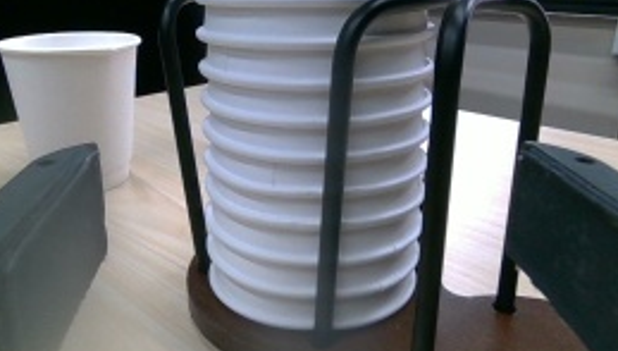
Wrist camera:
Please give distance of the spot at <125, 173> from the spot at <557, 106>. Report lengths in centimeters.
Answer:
133.5
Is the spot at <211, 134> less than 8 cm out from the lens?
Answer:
nope
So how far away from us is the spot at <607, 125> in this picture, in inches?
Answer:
53.1
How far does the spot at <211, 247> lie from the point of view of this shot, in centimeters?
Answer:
20.4
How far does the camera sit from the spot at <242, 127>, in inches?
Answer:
6.7
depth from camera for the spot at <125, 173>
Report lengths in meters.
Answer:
0.340
